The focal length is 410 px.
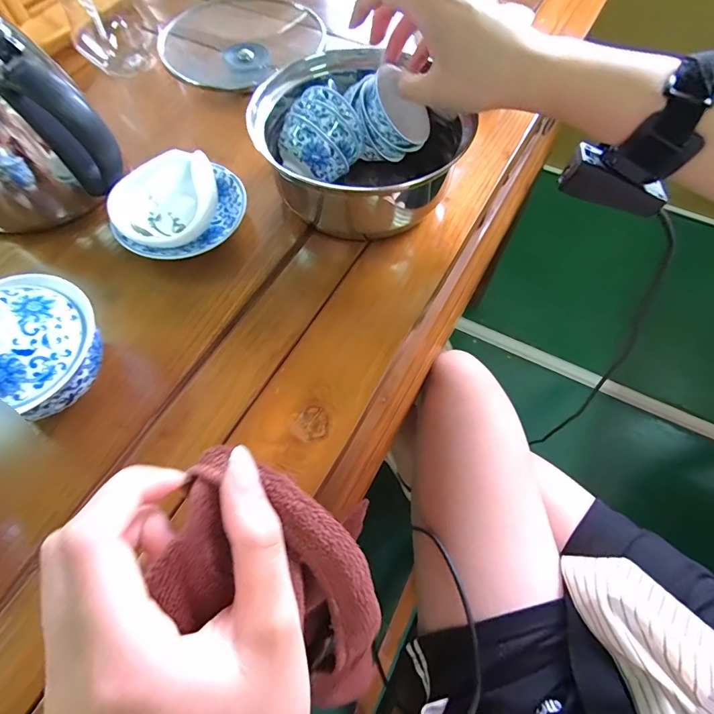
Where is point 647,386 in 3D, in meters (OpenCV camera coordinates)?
(0.938, 0.094, 1.319)

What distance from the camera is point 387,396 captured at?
1.360ft

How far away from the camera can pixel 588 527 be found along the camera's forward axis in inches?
17.34

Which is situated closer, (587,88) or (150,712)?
(150,712)

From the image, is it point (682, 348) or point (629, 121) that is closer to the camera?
point (629, 121)

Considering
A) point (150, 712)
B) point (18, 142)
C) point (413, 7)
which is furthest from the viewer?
point (18, 142)

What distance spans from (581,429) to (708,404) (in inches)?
16.79

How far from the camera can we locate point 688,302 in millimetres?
1105

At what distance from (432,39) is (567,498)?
1.463 ft

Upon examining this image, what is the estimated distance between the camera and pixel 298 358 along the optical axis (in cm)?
28.2

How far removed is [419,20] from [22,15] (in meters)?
0.502

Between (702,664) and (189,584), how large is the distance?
1.210 ft

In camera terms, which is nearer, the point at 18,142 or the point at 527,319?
the point at 18,142

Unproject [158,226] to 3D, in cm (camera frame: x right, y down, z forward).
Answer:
(-15.6, -10.2, 32.1)

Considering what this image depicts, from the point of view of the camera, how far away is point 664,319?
1.171 m

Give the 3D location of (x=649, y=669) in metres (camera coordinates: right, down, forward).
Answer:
(0.215, 0.230, 0.301)

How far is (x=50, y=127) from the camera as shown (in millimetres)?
278

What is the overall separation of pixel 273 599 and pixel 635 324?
1.390 m

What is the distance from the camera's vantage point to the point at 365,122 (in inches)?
12.64

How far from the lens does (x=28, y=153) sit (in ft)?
1.031

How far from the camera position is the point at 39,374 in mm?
225

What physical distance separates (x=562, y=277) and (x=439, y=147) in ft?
3.234

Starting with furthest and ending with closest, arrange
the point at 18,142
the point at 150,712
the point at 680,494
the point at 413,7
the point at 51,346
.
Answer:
1. the point at 680,494
2. the point at 18,142
3. the point at 413,7
4. the point at 51,346
5. the point at 150,712
